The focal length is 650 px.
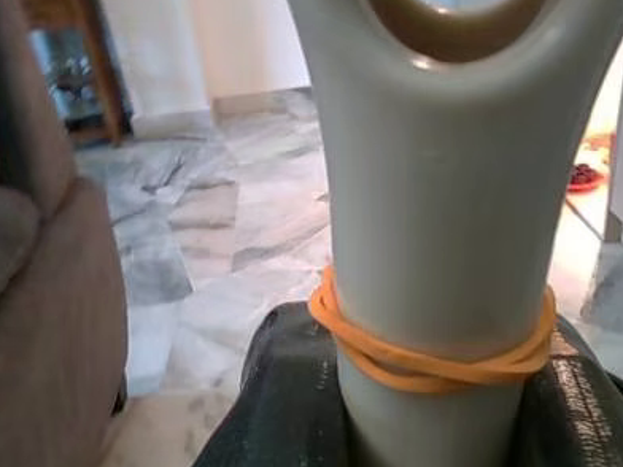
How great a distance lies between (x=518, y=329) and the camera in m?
0.062

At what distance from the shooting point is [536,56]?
7.3 cm

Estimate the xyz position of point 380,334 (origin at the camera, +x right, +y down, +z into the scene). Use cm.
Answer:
(0.6, 0.9, 6.0)

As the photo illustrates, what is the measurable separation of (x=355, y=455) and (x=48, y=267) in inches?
35.86

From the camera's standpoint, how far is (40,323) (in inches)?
34.03

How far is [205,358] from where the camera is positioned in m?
1.362

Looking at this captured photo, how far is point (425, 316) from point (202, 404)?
1240mm

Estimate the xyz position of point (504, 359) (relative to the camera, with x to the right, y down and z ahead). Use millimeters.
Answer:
(19, 12, 61)

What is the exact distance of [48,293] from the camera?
89.0 cm

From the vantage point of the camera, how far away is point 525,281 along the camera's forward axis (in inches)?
2.34

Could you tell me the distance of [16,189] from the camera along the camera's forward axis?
93.8 cm

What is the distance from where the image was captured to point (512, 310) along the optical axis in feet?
0.196

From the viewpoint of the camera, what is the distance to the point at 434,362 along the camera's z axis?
58 millimetres

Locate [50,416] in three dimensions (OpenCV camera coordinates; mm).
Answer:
(-337, 238, 847)
